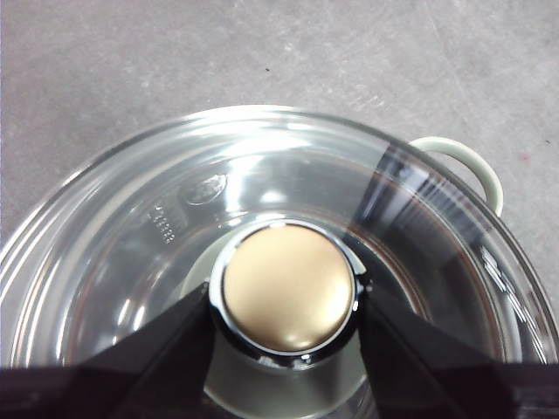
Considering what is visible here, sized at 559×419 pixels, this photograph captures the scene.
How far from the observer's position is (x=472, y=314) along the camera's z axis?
0.180m

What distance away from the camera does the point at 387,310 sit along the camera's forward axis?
10.4cm

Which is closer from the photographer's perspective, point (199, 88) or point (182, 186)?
point (182, 186)

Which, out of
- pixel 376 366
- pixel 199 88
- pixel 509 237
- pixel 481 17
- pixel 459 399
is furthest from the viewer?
pixel 481 17

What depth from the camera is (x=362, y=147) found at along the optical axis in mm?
189

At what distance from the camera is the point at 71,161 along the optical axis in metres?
0.365

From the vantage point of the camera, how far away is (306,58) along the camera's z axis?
1.418 ft

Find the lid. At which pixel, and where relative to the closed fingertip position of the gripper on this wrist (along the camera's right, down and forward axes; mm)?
[132, 253], offset (-72, -6, 53)

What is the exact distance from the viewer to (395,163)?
7.32 inches

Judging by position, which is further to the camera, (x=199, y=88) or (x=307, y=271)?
(x=199, y=88)

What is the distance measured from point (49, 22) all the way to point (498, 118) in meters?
0.493

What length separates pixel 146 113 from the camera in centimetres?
38.5

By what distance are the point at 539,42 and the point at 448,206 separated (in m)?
0.421

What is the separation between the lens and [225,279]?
10.6 cm

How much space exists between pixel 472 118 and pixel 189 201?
0.343 m

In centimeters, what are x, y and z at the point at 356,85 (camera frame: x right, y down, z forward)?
(7.5, -13.3, 42.2)

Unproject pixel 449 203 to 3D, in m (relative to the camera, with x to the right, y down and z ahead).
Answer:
(0.074, -0.003, 0.179)
